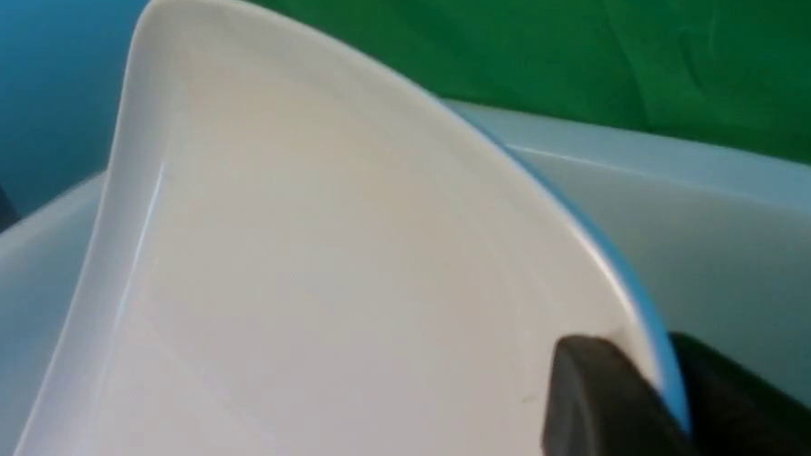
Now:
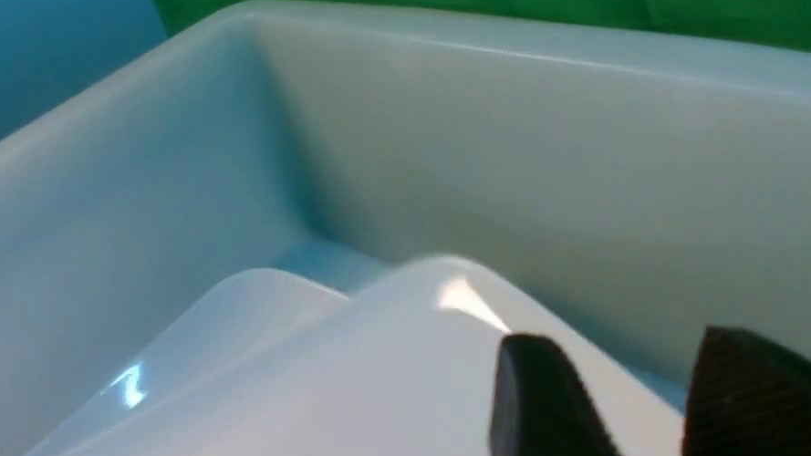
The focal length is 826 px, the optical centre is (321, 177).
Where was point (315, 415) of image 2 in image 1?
out of view
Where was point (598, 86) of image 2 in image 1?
[600, 184]
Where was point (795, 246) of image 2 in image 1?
[782, 339]
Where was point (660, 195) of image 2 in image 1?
[656, 285]
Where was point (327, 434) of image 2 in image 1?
out of view
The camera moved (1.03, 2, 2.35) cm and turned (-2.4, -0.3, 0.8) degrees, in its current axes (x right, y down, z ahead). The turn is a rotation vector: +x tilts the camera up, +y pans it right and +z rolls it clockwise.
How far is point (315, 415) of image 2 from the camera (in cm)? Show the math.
Match in image 1: out of view, so can't triangulate
Depth by eye ≈ 34.1 cm
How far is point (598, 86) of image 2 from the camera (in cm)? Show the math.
Match in image 1: (600, 184)
Lens distortion: small
Corrected for the turn = (600, 184) rotated by (2.4, 0.3, -0.8) degrees = (605, 145)
Parallax in y = 145 - 86 = 59 px
Pixels from centre = 145 - 177 = -32 px
Depth = (focal length · move down - pixels from centre · move ahead) / parallax = (826 · 2 - (-32) · 2.35) / 59 = (1652 - (-75.2)) / 59 = 1727.2 / 59 = 29.3 cm
